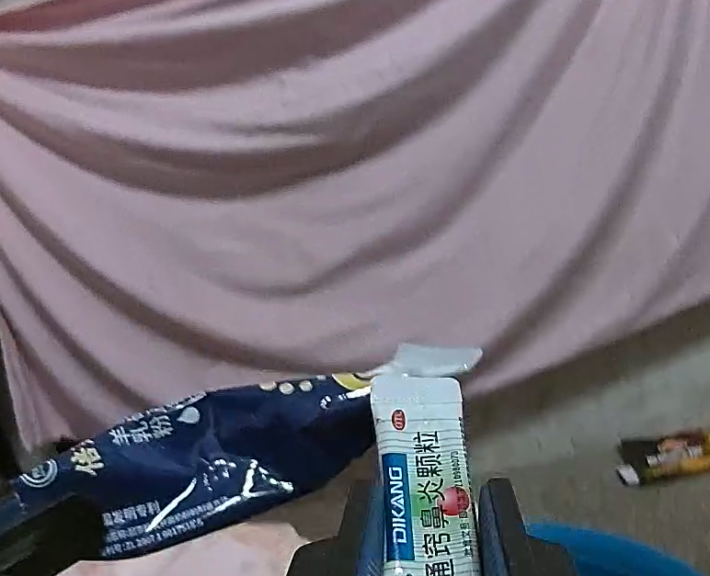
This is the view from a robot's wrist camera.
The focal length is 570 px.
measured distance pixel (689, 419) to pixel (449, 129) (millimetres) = 789
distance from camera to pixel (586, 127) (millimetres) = 886
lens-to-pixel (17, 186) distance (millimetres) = 1022
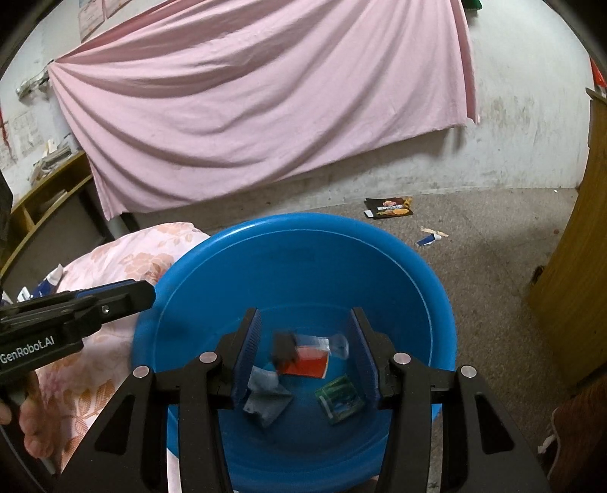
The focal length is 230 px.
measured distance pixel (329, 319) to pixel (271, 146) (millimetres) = 722
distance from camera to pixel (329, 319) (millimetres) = 331
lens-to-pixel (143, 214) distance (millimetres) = 1088
